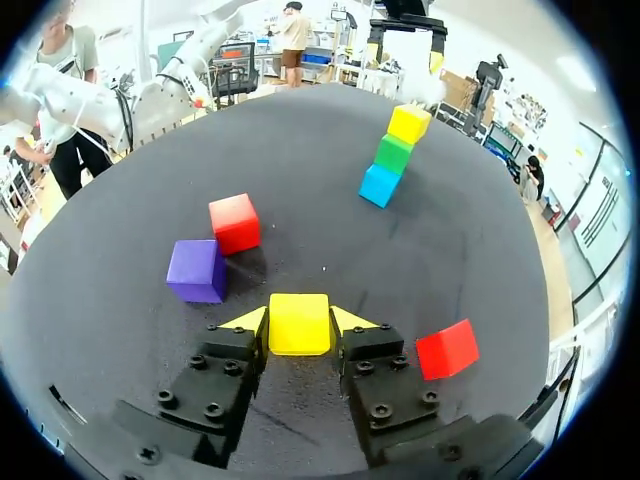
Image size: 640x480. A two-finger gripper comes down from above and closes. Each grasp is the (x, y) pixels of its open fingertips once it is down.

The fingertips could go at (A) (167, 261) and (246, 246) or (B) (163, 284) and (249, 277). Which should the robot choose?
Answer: B

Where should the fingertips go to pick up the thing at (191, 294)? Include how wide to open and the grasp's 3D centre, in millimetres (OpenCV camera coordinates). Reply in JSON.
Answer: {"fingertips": [[166, 285], [243, 266]], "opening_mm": 59, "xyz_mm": [-70, 30, 130]}

